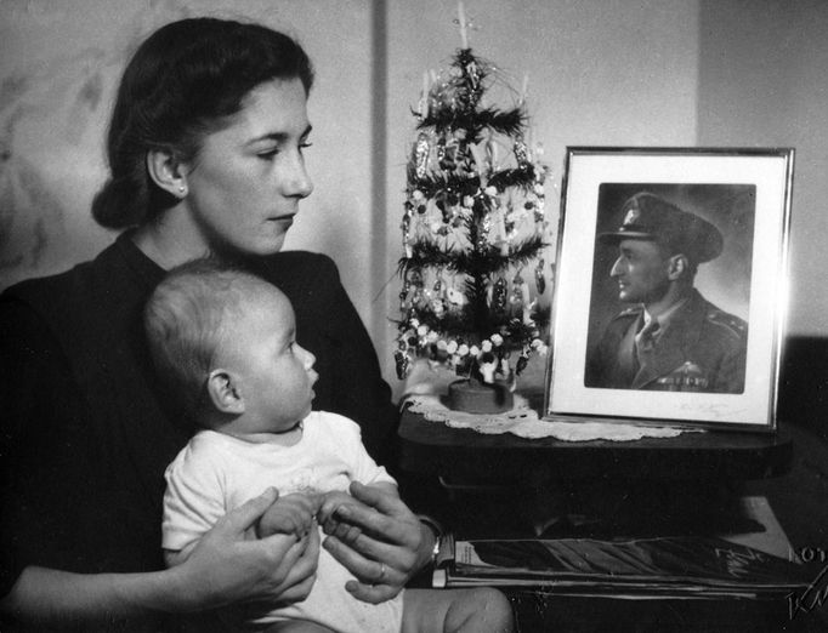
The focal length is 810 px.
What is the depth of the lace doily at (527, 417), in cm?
112.2
